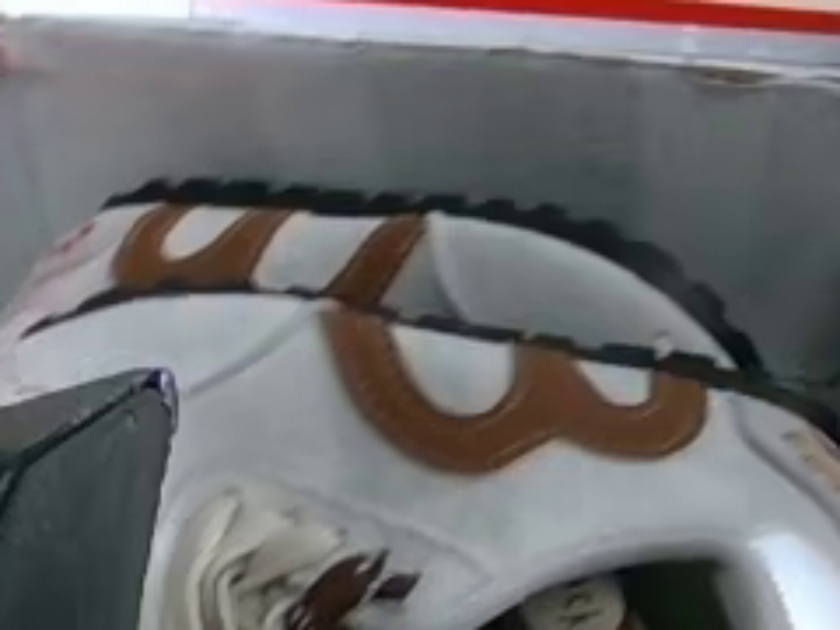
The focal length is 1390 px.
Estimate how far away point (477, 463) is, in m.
0.20
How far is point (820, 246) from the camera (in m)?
0.28
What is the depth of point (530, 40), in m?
0.28
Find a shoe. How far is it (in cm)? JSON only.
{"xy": [428, 260], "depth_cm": 25.1}
